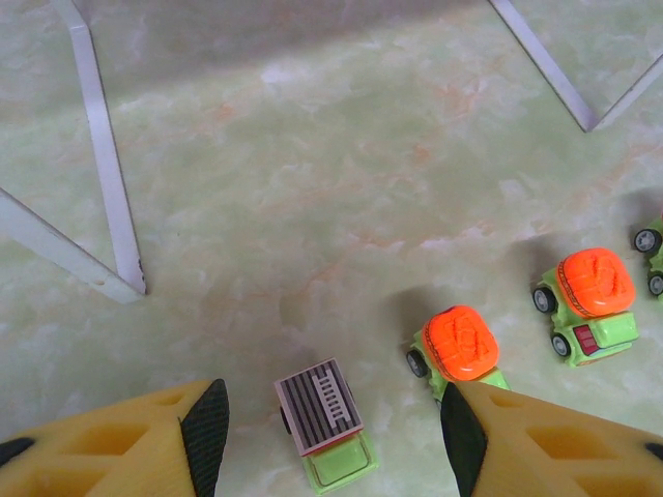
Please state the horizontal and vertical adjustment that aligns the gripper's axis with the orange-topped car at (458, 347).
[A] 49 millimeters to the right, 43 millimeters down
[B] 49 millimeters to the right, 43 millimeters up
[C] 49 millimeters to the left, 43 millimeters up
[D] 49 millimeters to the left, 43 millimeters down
A
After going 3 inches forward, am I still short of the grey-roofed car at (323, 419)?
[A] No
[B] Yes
A
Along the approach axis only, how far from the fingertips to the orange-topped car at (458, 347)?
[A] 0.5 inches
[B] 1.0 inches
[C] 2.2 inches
C
